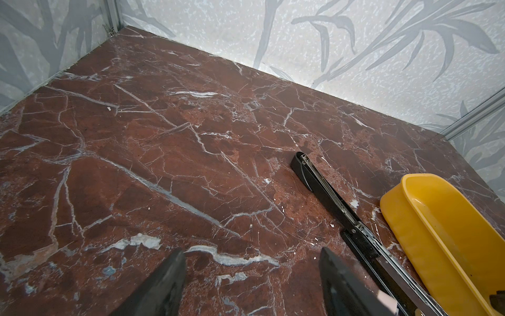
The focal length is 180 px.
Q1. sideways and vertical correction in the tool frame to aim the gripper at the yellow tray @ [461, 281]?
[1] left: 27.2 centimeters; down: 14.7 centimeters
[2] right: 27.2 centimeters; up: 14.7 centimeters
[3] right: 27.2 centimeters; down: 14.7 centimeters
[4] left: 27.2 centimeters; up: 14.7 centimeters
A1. [3] right: 27.2 centimeters; down: 14.7 centimeters

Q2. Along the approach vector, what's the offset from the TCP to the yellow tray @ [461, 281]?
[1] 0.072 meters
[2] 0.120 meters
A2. [1] 0.072 meters

